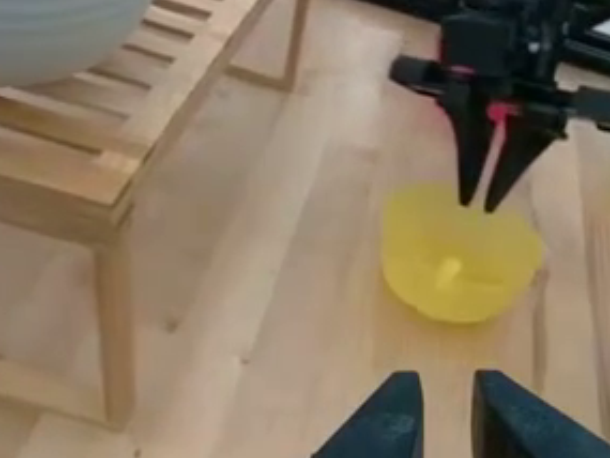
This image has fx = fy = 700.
Tell me whether the spot at pixel (x=67, y=317) is closer to the camera than the spot at pixel (x=474, y=131). -> yep
checking depth order, the spot at pixel (x=197, y=379) or the spot at pixel (x=360, y=275) nearer the camera? -> the spot at pixel (x=197, y=379)
Estimate how far the spot at pixel (x=247, y=52) lies from the spot at pixel (x=266, y=270) in the physical scene. -> about 27.9 centimeters
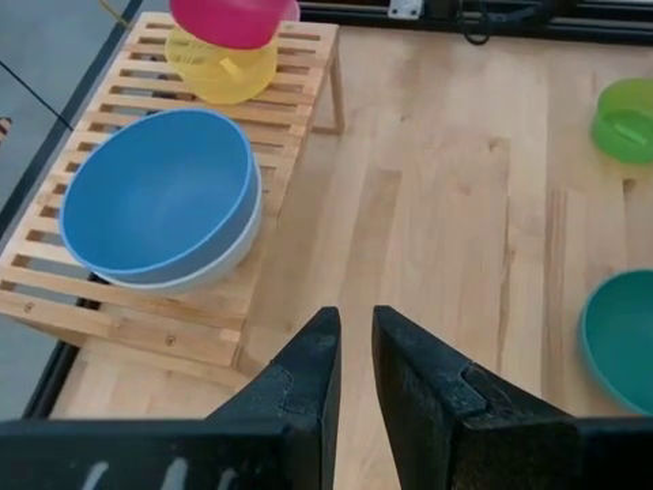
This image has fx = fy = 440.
Tell me whether the spot at pixel (x=446, y=85) is closer to the camera than the spot at pixel (x=437, y=319). -> nope
checking depth order, the spot at pixel (x=630, y=85) or the spot at pixel (x=377, y=403) nearer the camera? -> the spot at pixel (x=377, y=403)
Estimate how far the spot at pixel (x=501, y=260) lies from the spot at pixel (x=446, y=85) in the physical scene. -> about 29.7 centimeters
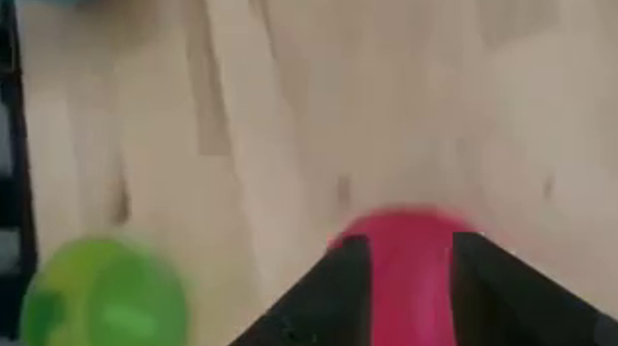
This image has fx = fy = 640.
Tell me whether the spot at pixel (x=282, y=122) is closer to the camera than the spot at pixel (x=485, y=319). -> nope
checking depth order, the spot at pixel (x=60, y=16) or the spot at pixel (x=126, y=303) nearer the camera? -> the spot at pixel (x=126, y=303)
Estimate how far the spot at pixel (x=60, y=16) lies from the spot at pixel (x=282, y=122) in the physical scene. -> about 23.5 centimeters
